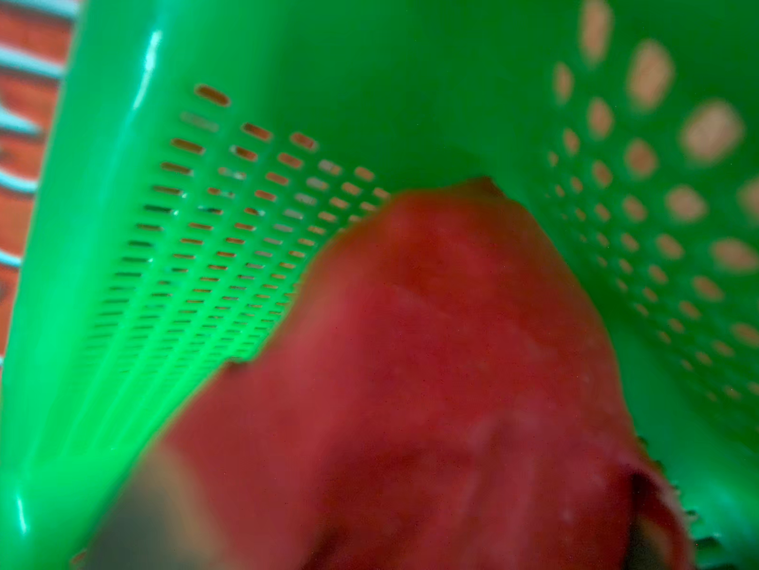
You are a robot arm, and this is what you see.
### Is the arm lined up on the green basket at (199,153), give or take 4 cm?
nope

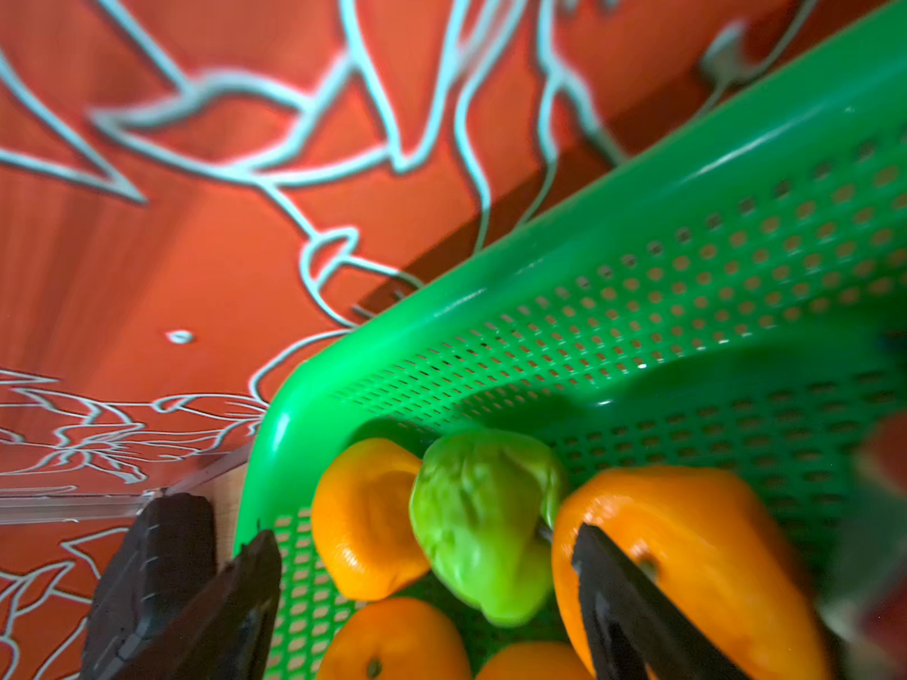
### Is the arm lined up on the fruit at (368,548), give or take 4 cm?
nope

